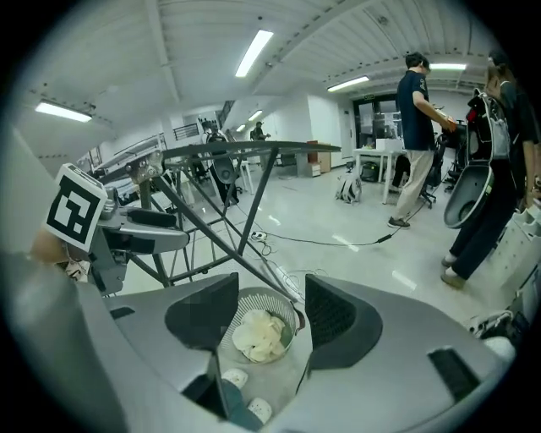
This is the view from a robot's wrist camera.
basket pixel: (286,306)
